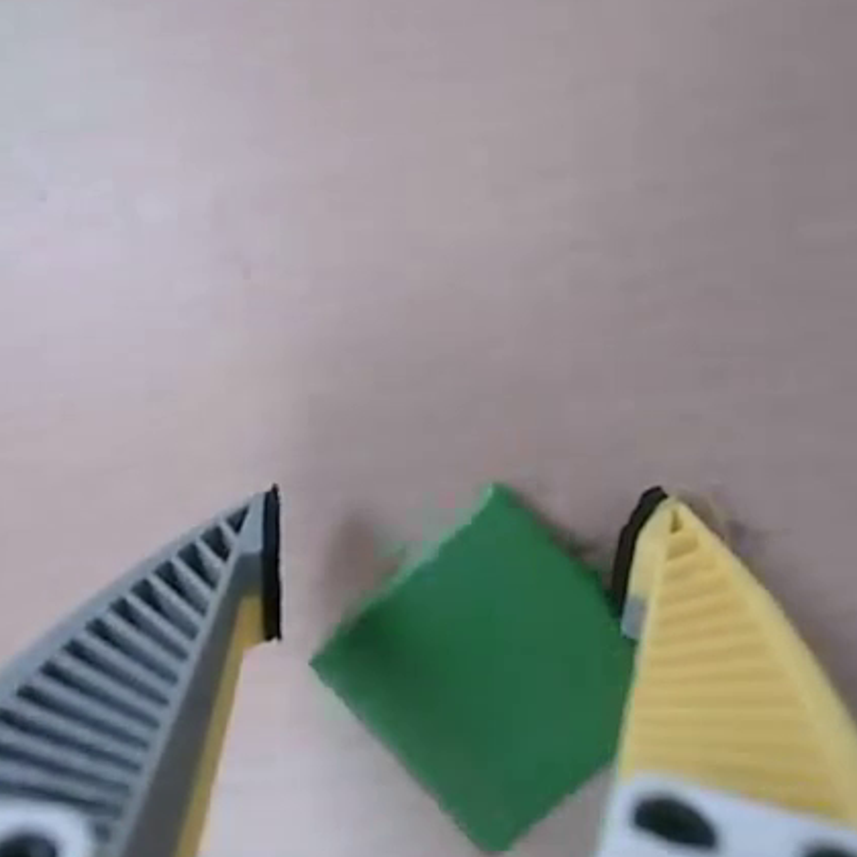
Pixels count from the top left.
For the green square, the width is 0.039 m.
